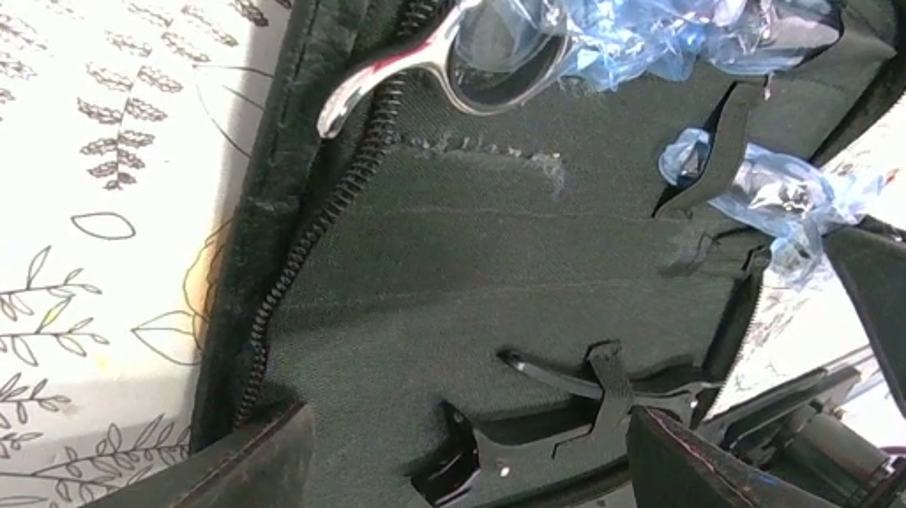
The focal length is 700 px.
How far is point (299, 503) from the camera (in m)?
0.142
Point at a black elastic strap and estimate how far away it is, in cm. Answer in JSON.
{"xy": [746, 96], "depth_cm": 18.1}
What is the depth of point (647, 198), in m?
0.187
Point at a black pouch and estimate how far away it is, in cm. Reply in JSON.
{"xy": [437, 240], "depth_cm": 14.7}
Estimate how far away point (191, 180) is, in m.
0.110
